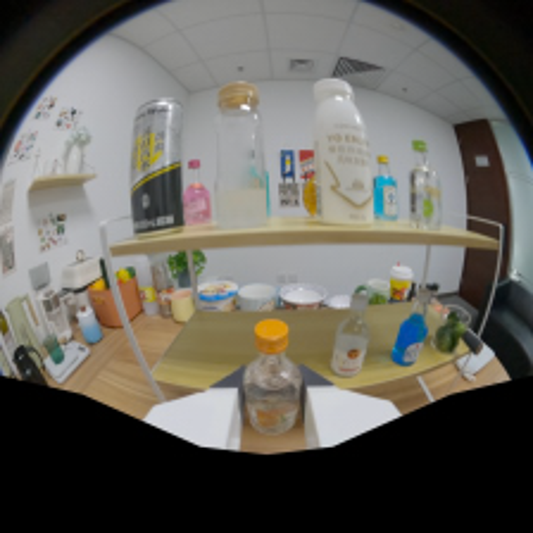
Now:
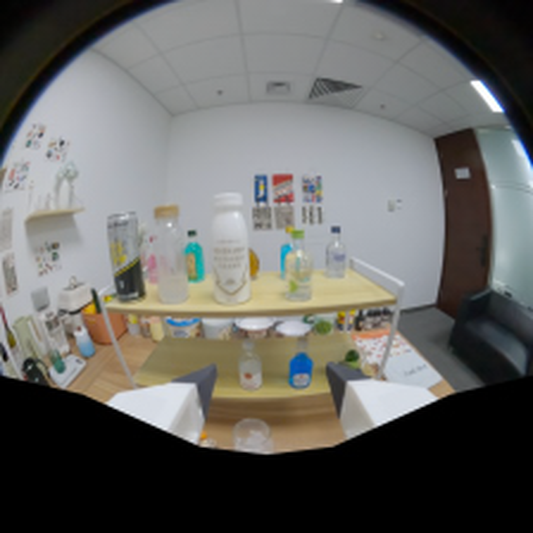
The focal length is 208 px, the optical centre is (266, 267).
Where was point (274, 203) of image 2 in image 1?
[301, 179]
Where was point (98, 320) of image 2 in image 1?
[107, 297]
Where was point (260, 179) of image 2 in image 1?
[286, 154]
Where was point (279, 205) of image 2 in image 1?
[306, 182]
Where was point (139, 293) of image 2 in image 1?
[174, 220]
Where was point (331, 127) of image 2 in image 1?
[356, 106]
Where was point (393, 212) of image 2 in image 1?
hidden
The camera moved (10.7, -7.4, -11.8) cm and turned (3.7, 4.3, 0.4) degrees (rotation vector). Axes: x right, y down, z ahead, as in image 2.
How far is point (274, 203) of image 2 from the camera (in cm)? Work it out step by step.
Match in image 1: (301, 179)
Lens distortion: too large to triangulate
Depth by eye ≈ 199.8 cm
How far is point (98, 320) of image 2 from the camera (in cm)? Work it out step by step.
Match in image 1: (107, 297)
Lens distortion: too large to triangulate
Depth by eye ≈ 59.6 cm
